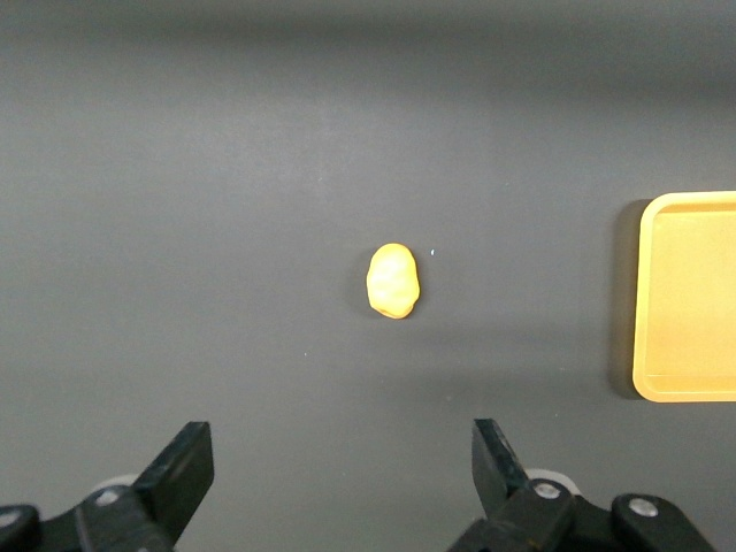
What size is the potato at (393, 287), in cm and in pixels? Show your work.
Physical size ≈ 9.4 cm
Edge pixels: (393, 243), (393, 319)
Size in the image = 319 - 243 = 76 px
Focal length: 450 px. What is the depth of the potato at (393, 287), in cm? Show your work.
Depth = focal length · physical size / size in the image = 450 · 9.4 / 76 = 55.7 cm
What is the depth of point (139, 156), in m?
0.583
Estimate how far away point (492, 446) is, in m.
0.129
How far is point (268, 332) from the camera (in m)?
0.608
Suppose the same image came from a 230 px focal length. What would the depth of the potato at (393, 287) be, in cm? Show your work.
Depth = focal length · physical size / size in the image = 230 · 9.4 / 76 = 28.4 cm
